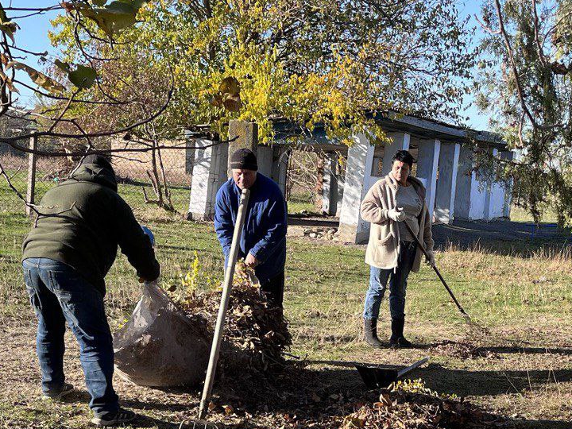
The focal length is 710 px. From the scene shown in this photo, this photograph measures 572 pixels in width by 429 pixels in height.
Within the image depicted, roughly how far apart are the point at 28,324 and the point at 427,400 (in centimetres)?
425

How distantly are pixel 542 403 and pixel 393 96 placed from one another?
503 inches

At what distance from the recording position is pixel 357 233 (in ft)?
59.9

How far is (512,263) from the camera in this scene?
15.2m

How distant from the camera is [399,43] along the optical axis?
741 inches

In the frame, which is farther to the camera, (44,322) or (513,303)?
(513,303)

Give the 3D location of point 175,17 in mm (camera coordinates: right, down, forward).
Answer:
(-2669, -4780, 17477)

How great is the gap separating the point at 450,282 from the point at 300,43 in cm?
827

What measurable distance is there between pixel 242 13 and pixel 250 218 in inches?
422

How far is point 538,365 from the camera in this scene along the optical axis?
21.9 ft

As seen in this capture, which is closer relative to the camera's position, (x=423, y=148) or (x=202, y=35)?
(x=202, y=35)

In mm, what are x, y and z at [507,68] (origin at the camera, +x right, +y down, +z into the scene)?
(1769, -1164, 5770)

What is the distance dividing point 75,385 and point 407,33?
657 inches

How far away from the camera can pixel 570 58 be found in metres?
5.58

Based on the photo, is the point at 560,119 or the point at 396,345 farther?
the point at 396,345

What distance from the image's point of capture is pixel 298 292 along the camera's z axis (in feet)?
33.6

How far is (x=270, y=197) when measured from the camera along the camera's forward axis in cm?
587

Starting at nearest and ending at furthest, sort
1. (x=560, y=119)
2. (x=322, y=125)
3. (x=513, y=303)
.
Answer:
(x=560, y=119), (x=513, y=303), (x=322, y=125)

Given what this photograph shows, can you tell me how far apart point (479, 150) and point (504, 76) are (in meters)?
0.84

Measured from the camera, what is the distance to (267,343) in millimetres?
5435

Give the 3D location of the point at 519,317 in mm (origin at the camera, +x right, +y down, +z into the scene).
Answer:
(3093, 1362, 9432)

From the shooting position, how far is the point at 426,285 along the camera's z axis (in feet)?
37.9

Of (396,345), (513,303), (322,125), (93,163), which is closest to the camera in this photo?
(93,163)
